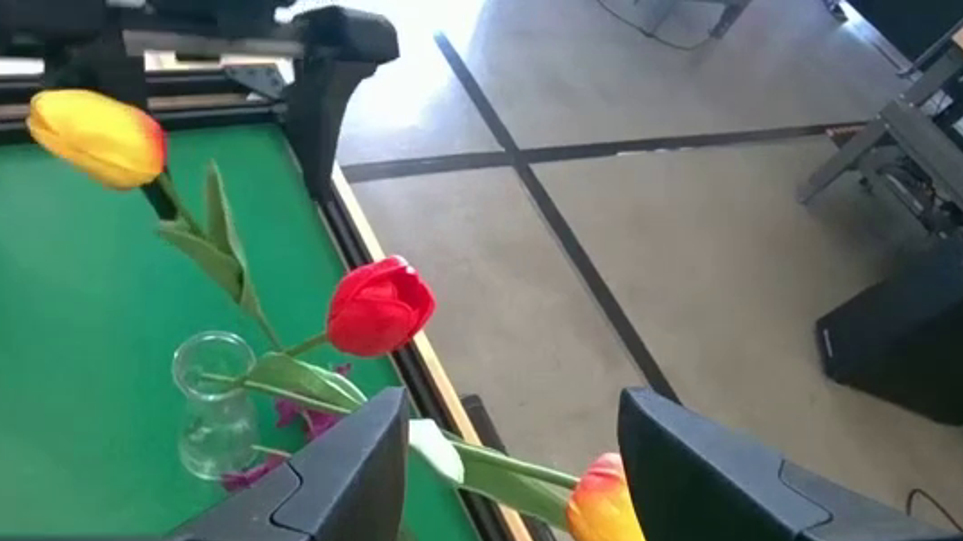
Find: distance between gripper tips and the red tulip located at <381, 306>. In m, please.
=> ~0.106m
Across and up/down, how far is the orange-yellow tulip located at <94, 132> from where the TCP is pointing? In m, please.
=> left by 0.160m, then up by 0.045m
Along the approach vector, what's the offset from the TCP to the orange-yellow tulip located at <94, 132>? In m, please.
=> ~0.142m
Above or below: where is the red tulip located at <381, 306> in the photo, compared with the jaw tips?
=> above
